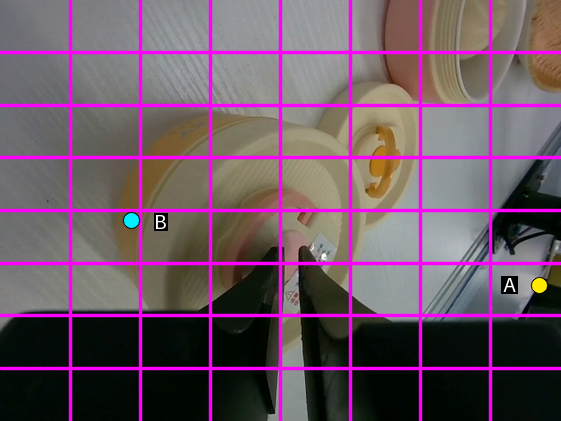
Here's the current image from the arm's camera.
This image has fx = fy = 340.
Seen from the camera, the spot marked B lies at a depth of 5.4 inches.
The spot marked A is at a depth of 42.3 inches.
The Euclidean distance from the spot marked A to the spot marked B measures 51.2 inches.
